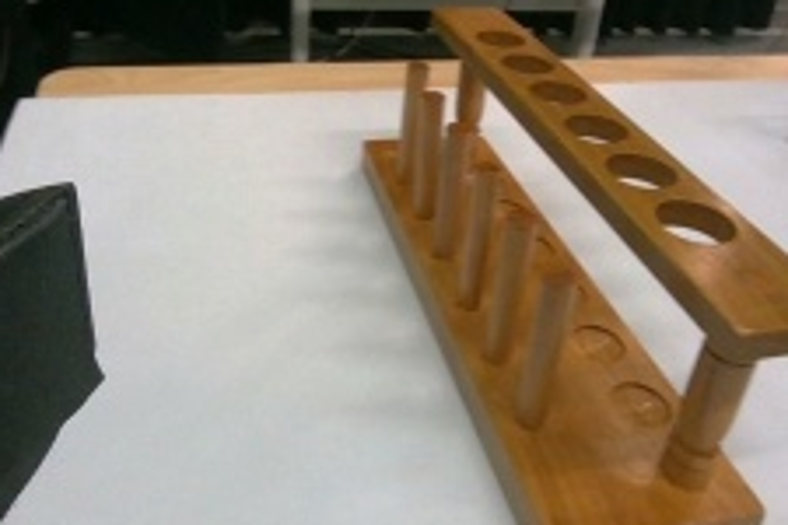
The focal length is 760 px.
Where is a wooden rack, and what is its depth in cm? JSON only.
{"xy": [628, 491], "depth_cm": 22.0}
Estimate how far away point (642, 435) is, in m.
0.238
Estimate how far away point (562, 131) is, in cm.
26.0
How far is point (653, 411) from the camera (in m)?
0.248
